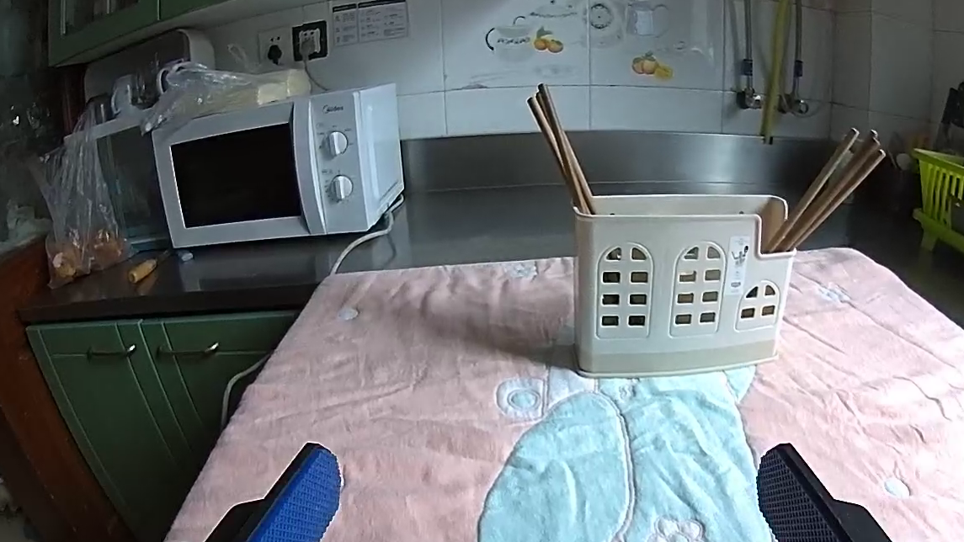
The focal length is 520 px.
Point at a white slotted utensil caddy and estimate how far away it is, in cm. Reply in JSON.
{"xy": [681, 287], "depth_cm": 41.0}
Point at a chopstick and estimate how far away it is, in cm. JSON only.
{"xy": [864, 162], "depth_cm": 34.6}
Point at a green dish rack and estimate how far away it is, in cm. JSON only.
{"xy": [953, 181], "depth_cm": 69.5}
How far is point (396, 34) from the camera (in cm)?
101.8
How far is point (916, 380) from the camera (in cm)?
40.0
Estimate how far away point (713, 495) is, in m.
0.31
